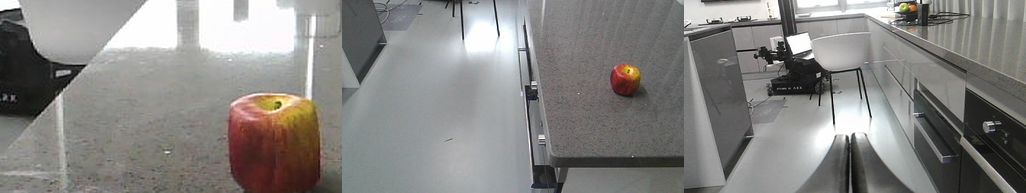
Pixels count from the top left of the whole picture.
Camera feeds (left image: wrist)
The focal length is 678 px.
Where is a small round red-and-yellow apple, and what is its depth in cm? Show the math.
Location: (275, 144)
Edge pixels: (228, 146), (320, 146)
Apparent size = 320 - 228 = 92 px
Physical size ~ 6.4 cm
Depth = focal length * physical size / apparent size = 678 * 6.4 / 92 = 47.2 cm
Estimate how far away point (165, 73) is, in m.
0.78
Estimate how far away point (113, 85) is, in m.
0.73
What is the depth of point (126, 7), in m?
2.48
